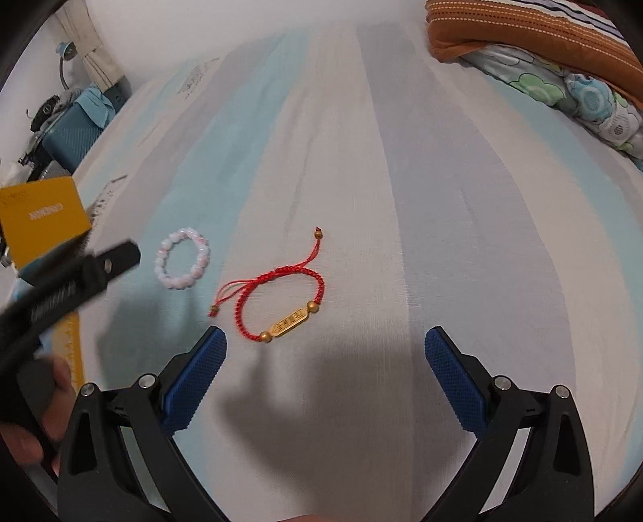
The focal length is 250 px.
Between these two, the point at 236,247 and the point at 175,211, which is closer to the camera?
the point at 236,247

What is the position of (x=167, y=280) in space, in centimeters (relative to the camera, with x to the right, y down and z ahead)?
(-15.2, 1.7, 19.9)

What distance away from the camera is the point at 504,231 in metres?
0.18

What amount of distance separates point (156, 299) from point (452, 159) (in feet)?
1.11

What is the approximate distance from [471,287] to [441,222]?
0.06 metres

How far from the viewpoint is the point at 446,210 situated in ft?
0.65

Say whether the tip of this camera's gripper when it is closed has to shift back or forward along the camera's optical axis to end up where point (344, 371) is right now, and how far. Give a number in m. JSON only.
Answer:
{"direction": "forward", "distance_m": 0.019}

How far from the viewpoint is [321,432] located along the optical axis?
131 mm

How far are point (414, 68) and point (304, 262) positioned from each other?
1.623 ft

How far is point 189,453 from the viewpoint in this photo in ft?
0.41

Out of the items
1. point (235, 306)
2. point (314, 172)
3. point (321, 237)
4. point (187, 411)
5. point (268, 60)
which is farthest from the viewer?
point (268, 60)

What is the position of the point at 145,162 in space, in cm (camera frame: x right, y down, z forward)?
(-35.4, -19.2, 35.4)

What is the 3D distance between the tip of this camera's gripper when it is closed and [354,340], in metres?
0.04

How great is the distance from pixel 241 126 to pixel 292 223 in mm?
239

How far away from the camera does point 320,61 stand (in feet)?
1.43

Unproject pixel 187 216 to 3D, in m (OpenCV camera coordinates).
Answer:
(-0.160, -0.052, 0.246)

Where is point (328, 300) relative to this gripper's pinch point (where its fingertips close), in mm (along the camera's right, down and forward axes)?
(-1, -10, 44)

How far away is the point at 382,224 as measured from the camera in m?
0.20

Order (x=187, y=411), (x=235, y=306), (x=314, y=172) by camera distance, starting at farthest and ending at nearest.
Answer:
(x=314, y=172) > (x=235, y=306) > (x=187, y=411)

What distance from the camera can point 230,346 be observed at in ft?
0.54

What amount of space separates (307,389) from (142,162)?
507 millimetres

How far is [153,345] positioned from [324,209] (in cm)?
20.1

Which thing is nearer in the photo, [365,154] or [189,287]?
[189,287]

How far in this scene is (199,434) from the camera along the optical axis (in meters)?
0.13

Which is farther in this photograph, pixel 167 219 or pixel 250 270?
pixel 167 219

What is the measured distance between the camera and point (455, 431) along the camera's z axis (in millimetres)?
117

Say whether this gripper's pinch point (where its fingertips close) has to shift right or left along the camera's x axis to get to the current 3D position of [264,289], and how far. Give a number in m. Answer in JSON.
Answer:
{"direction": "left", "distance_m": 0.050}
